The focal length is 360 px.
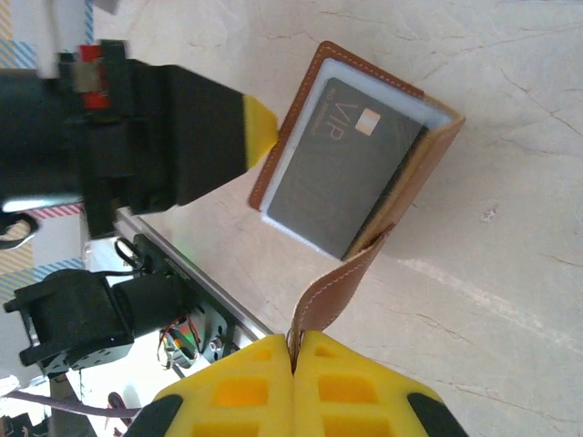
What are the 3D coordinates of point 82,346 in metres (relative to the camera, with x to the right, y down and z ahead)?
(-0.175, 0.108, 0.303)

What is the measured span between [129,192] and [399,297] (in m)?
0.166

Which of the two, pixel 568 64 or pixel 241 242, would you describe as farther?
pixel 241 242

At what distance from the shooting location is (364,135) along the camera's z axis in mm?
163

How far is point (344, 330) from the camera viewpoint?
258mm

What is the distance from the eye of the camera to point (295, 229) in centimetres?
19.0

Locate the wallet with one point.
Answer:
[435,150]

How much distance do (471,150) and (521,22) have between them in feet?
0.193

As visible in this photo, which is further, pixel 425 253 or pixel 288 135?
pixel 425 253

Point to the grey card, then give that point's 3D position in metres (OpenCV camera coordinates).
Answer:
(351, 173), at (0.030, -0.022, 0.169)

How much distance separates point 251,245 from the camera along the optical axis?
314 millimetres

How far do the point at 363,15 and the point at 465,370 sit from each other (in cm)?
21.4

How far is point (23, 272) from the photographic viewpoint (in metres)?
0.583

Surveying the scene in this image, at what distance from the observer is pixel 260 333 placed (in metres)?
0.326

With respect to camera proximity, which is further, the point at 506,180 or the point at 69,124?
the point at 506,180

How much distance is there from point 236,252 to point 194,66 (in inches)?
6.90

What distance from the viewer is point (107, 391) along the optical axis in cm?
68.8

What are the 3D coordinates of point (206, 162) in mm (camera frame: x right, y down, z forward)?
(-36, -26, 160)

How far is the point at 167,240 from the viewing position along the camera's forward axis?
41.8cm
